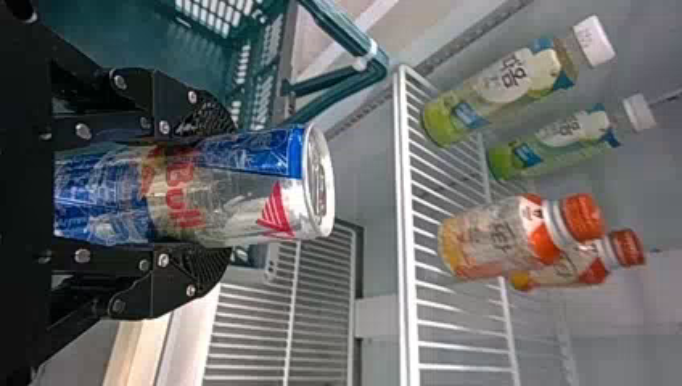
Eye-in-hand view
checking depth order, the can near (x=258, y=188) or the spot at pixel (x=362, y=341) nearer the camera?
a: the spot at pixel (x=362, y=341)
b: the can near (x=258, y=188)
b
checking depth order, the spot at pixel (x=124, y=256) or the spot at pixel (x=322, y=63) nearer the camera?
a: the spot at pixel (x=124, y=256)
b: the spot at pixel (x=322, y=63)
a
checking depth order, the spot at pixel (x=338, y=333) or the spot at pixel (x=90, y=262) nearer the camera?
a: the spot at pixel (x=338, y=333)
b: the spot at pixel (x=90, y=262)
b
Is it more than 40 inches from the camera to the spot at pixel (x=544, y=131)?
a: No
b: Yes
a
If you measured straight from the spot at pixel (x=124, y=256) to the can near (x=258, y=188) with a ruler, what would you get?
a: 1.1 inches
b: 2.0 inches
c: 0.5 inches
b
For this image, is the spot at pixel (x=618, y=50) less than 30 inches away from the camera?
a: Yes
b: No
a
